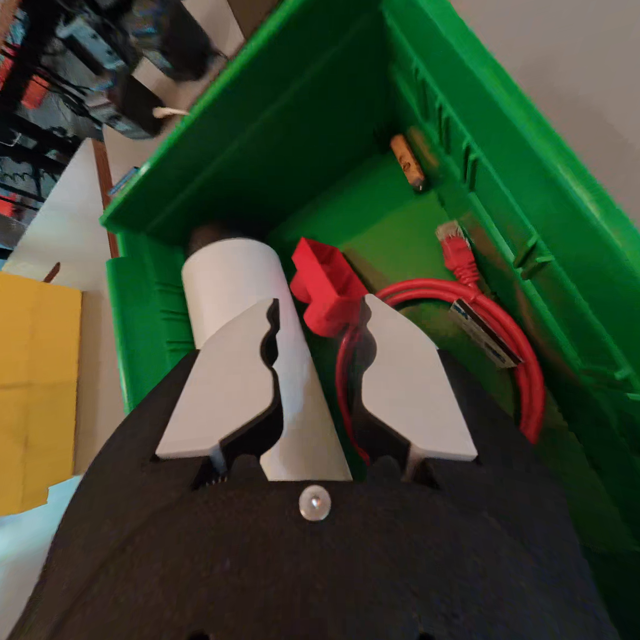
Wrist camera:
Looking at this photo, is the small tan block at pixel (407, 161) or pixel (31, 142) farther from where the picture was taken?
Looks like pixel (31, 142).

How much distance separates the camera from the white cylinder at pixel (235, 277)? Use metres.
0.171 m, roughly.

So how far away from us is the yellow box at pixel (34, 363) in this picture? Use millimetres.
Maybe 351 mm.

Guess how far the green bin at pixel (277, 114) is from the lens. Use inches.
That's 6.2 in.

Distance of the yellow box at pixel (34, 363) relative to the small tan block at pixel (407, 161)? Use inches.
19.3 in or so.

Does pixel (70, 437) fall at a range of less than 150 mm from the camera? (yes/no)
no

